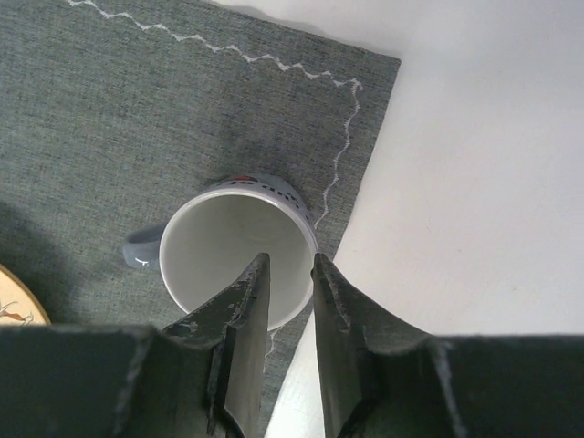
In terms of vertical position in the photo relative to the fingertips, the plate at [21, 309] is further down.
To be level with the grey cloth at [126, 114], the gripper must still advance 11.0 cm.
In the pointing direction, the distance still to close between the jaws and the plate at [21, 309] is 3.0 cm.
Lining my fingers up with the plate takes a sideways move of 19.7 cm to the left.
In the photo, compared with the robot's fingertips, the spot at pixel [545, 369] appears lower.
